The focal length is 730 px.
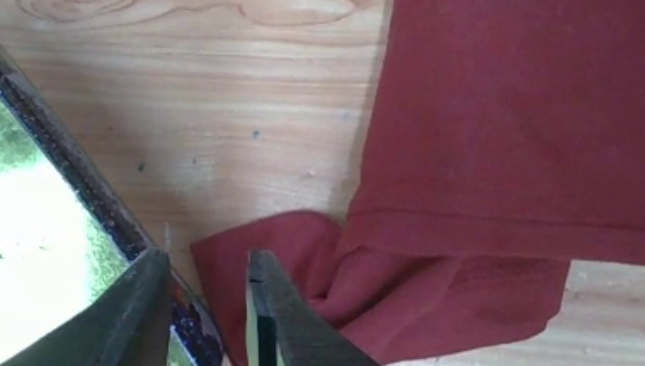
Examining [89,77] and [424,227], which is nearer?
[424,227]

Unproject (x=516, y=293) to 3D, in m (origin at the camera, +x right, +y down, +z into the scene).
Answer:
(0.070, 0.040, 0.278)

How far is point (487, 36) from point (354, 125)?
65 millimetres

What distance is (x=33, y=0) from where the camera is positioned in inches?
10.76

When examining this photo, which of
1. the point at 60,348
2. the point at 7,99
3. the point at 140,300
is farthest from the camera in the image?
the point at 7,99

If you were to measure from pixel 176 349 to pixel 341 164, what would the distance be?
0.09 metres

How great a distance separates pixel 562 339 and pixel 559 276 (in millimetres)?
31

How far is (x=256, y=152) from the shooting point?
0.28 meters

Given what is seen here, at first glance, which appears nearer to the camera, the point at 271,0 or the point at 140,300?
the point at 140,300

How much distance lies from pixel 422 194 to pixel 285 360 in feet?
0.50

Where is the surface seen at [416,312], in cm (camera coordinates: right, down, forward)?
(2.9, 4.1, 24.0)

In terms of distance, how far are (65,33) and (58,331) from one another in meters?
0.20

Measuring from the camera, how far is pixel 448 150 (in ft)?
0.78

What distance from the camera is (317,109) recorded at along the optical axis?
0.932ft

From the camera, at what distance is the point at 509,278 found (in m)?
0.28

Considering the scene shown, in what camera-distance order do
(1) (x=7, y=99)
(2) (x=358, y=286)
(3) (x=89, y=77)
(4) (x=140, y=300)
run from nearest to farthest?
(4) (x=140, y=300) < (1) (x=7, y=99) < (2) (x=358, y=286) < (3) (x=89, y=77)

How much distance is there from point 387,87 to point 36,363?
0.654ft

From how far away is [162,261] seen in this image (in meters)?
0.14

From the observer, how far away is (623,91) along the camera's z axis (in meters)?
0.23

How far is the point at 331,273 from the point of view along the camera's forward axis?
25.0cm

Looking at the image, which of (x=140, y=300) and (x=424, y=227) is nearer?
(x=140, y=300)

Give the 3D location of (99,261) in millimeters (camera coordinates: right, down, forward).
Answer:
(-85, 30, 271)

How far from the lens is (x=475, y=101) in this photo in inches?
9.30
